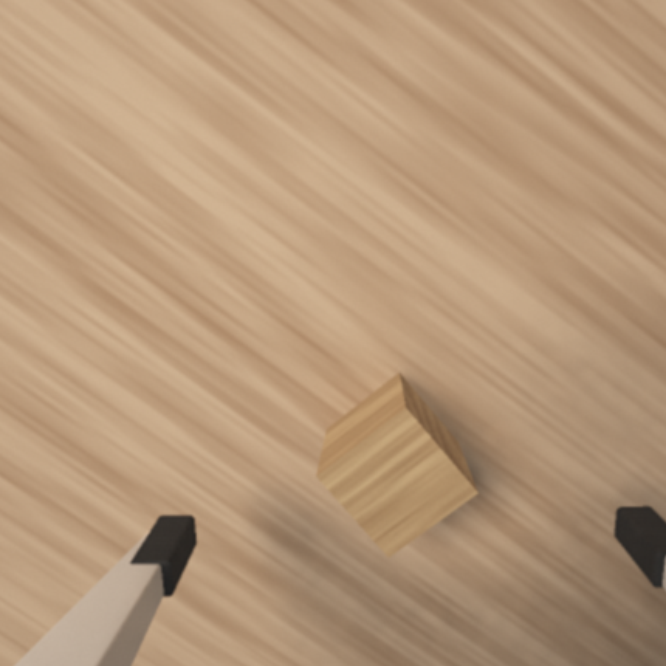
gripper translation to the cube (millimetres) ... left 2, then up 12, then forward 4
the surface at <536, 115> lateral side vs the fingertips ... right
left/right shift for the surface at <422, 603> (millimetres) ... right 9
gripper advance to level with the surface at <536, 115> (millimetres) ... 32
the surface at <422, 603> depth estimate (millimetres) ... 149
